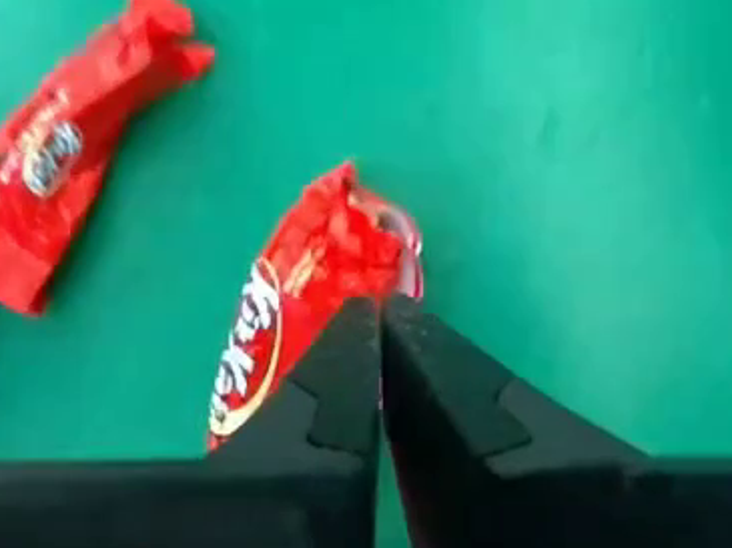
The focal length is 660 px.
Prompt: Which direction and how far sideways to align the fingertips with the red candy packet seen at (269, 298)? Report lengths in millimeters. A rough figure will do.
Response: Left by 18 mm

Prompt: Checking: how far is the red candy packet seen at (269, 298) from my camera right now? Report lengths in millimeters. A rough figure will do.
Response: 130 mm

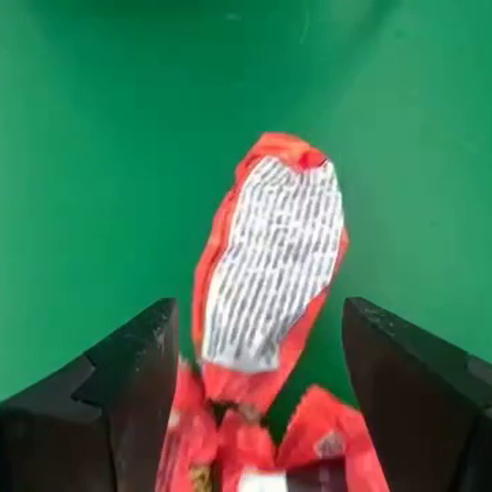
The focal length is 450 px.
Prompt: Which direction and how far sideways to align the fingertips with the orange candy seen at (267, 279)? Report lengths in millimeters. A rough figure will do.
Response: Right by 2 mm

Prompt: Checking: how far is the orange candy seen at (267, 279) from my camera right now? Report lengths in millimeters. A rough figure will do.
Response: 124 mm

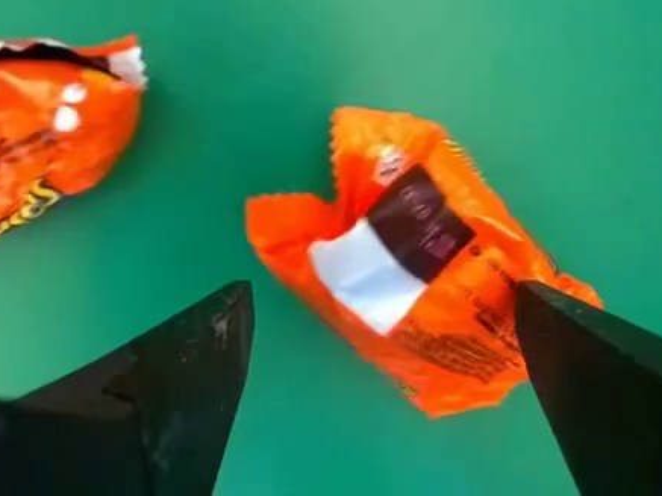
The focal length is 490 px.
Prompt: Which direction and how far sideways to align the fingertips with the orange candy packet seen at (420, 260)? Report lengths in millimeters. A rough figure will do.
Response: Right by 6 mm

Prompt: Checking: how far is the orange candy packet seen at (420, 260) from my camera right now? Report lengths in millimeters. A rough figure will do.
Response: 103 mm

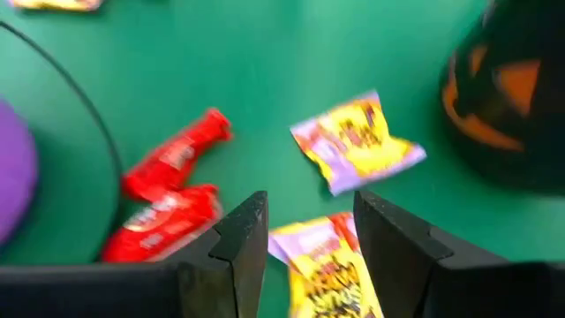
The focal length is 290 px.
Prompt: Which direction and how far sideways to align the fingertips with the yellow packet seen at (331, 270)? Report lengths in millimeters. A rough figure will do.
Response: Right by 21 mm

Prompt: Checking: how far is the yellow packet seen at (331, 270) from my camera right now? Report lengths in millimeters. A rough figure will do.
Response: 180 mm

